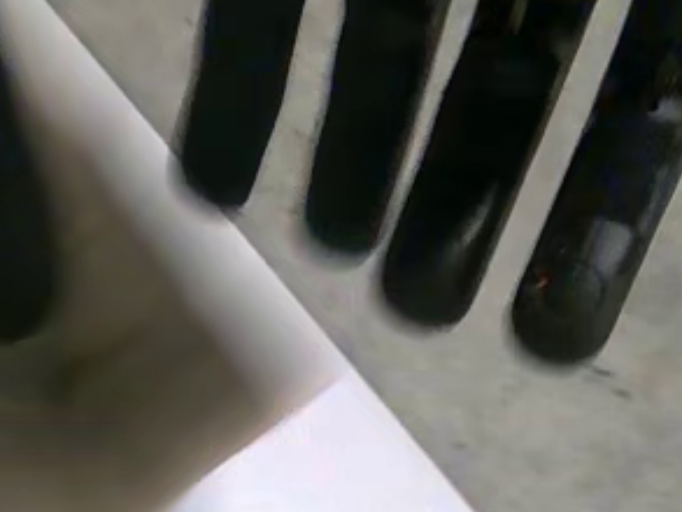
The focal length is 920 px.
closest to cam between the point at x=292, y=496 and the point at x=296, y=112? Should be the point at x=292, y=496.
From this vantage point, how far off is the point at x=226, y=482? 29.8 centimetres, roughly.
Guess how far the point at x=94, y=119 is from the lens. Close to 47.1 centimetres.
Give me the range from the camera to the point at x=396, y=508. Maybe 42.8 centimetres.
